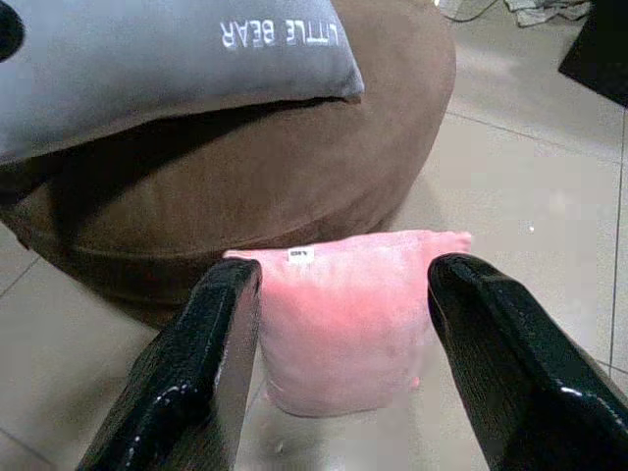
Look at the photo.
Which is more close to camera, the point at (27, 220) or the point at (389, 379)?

That's the point at (27, 220).

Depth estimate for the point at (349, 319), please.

Roughly 45.6 centimeters from the viewpoint.

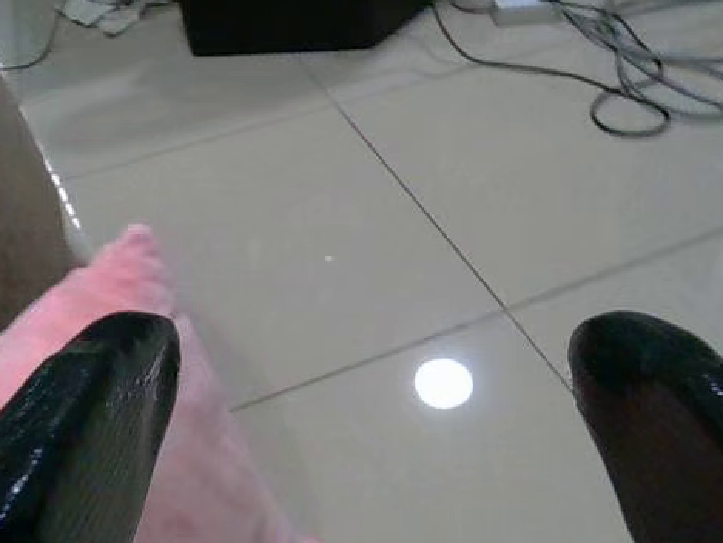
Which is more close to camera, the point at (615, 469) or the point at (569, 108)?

That's the point at (615, 469).

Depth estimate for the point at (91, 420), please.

Roughly 6.7 centimeters from the viewpoint.

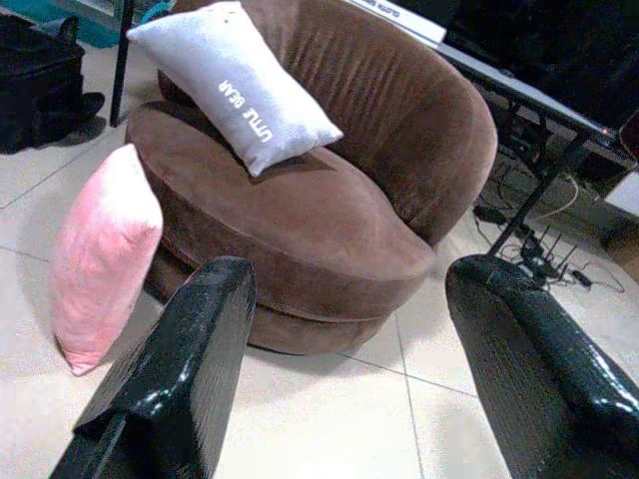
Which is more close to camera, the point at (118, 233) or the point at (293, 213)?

That's the point at (118, 233).

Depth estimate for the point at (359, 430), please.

Roughly 90.3 centimeters from the viewpoint.

